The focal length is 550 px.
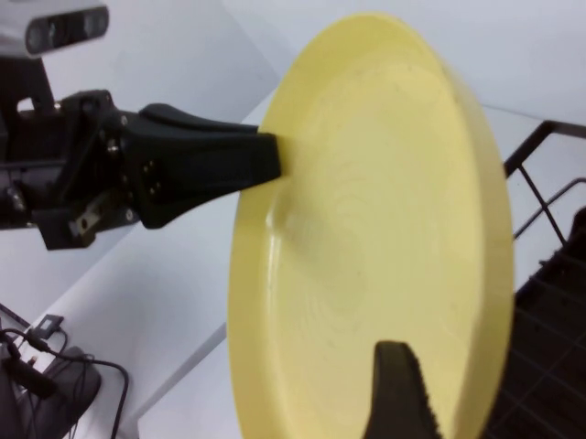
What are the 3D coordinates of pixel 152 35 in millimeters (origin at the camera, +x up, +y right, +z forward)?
(385, -268, 1117)

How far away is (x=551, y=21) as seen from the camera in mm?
487

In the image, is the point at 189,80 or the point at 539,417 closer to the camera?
the point at 539,417

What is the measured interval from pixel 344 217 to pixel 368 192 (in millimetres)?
21

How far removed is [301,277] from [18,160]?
5.53 inches

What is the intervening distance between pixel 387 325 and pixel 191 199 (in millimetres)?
125

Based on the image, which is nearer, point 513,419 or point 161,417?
point 513,419

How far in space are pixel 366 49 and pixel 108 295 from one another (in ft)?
2.81

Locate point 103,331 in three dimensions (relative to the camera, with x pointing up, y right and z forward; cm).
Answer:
(-17.1, -29.4, 89.7)

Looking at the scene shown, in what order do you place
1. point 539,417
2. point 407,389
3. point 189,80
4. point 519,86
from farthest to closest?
1. point 189,80
2. point 519,86
3. point 539,417
4. point 407,389

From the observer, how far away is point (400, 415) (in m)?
0.09

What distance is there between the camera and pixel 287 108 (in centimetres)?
27.2

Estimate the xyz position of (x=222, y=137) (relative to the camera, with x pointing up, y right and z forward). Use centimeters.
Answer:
(4.4, -3.1, 27.1)

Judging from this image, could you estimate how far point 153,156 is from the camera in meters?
0.26

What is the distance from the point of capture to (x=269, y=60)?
47.93 inches

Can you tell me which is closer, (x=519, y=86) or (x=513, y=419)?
(x=513, y=419)

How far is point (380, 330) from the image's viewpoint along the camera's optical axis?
0.681 ft

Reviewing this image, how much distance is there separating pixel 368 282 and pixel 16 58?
195 mm

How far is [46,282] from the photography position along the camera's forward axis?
1186 mm

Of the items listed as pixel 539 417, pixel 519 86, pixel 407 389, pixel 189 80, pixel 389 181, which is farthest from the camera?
pixel 189 80

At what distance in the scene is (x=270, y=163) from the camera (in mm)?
282

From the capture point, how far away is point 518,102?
58.1cm

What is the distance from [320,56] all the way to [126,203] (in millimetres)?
118
